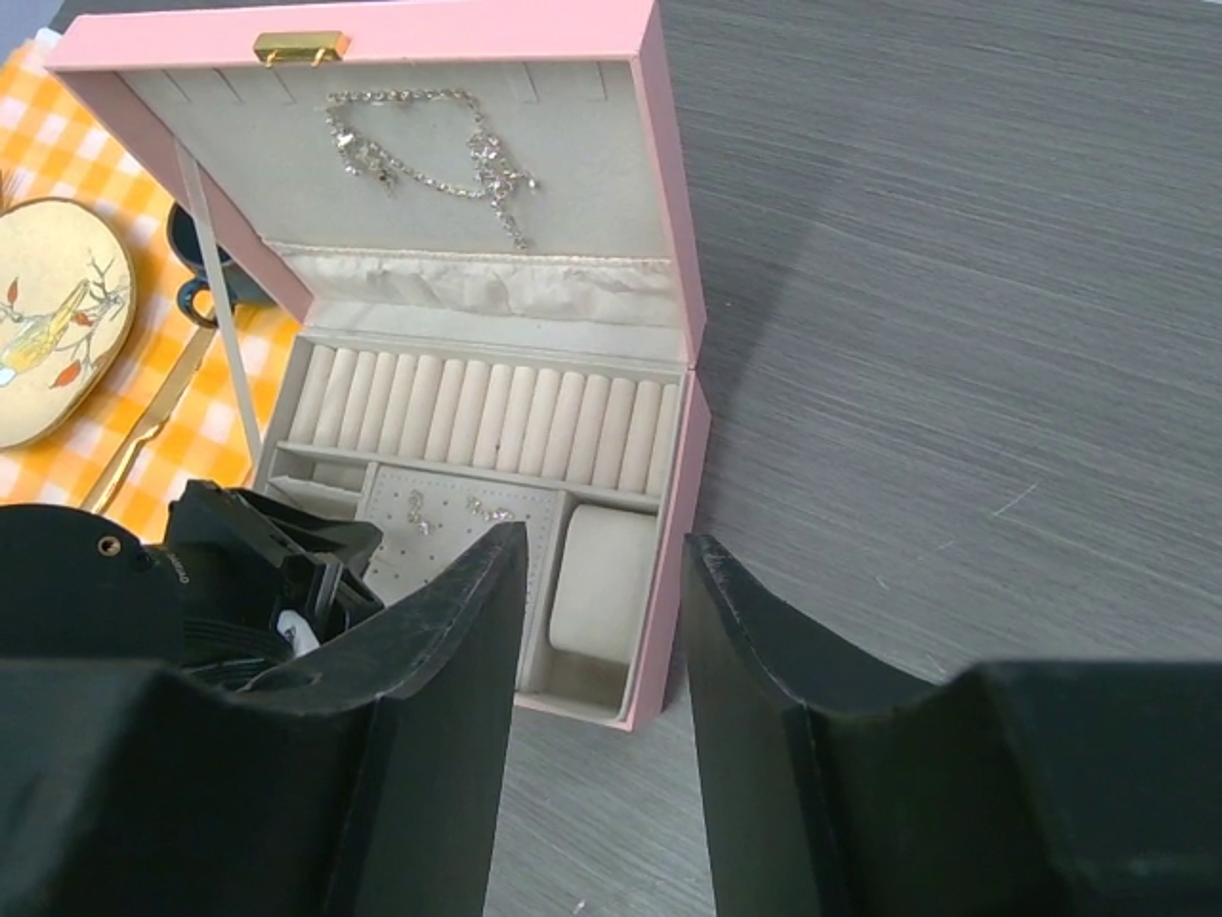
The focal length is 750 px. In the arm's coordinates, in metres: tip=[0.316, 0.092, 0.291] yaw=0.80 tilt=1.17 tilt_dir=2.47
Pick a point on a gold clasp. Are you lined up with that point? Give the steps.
Gold clasp: at (312, 48)
Where the gripper would land if lowered vertically: (720, 628)
Error right in the picture ≈ -0.100 m
Error up in the picture ≈ 0.163 m
Picture right, in the arm's axes = (cos(yaw), sin(yaw)) = (cos(0.80), sin(0.80)) = (0.697, 0.717)
Picture up, in the arm's axes = (-sin(yaw), cos(yaw)) = (-0.717, 0.697)
Move = error right · picture right + error up · picture up = -0.100 · (0.697, 0.717) + 0.163 · (-0.717, 0.697) = (-0.187, 0.042) m
Target = tip + move = (0.316, 0.092) + (-0.187, 0.042) = (0.129, 0.134) m
Distance to move = √((-0.187)² + 0.042²) = 0.192 m
Lined up (within 0.02 m)? 0.192 ≥ 0.02, so no
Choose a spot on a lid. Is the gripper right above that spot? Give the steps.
Lid: at (461, 104)
Where the gripper would land if lowered vertically: (720, 628)
Error right in the picture ≈ -0.067 m
Error up in the picture ≈ 0.169 m
Picture right, in the arm's axes = (cos(yaw), sin(yaw)) = (cos(0.80), sin(0.80)) = (0.697, 0.717)
Picture up, in the arm's axes = (-sin(yaw), cos(yaw)) = (-0.717, 0.697)
Move = error right · picture right + error up · picture up = -0.067 · (0.697, 0.717) + 0.169 · (-0.717, 0.697) = (-0.168, 0.070) m
Target = tip + move = (0.316, 0.092) + (-0.168, 0.070) = (0.148, 0.162) m
Distance to move = √((-0.168)² + 0.070²) = 0.182 m
Lined up (within 0.02 m)? 0.182 ≥ 0.02, so no
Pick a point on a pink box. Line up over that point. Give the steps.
Pink box: at (422, 287)
Where the gripper would land if lowered vertically: (720, 628)
Error right in the picture ≈ -0.135 m
Error up in the picture ≈ 0.162 m
Picture right, in the arm's axes = (cos(yaw), sin(yaw)) = (cos(0.80), sin(0.80)) = (0.697, 0.717)
Picture up, in the arm's axes = (-sin(yaw), cos(yaw)) = (-0.717, 0.697)
Move = error right · picture right + error up · picture up = -0.135 · (0.697, 0.717) + 0.162 · (-0.717, 0.697) = (-0.210, 0.016) m
Target = tip + move = (0.316, 0.092) + (-0.210, 0.016) = (0.106, 0.108) m
Distance to move = √((-0.210)² + 0.016²) = 0.211 m
Already lined up (within 0.02 m)? 0.211 ≥ 0.02, so no
